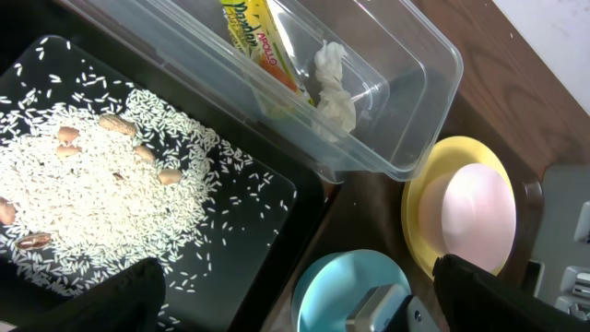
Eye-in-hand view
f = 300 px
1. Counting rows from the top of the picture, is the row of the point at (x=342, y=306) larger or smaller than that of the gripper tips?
larger
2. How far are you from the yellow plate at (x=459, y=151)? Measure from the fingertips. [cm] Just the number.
35
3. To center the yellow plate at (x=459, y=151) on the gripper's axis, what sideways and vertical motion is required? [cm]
right by 20 and down by 7
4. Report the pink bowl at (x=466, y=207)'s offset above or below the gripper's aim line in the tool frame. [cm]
down by 11
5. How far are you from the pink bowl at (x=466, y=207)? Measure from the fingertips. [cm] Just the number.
30
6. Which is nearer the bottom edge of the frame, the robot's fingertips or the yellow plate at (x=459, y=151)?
the robot's fingertips
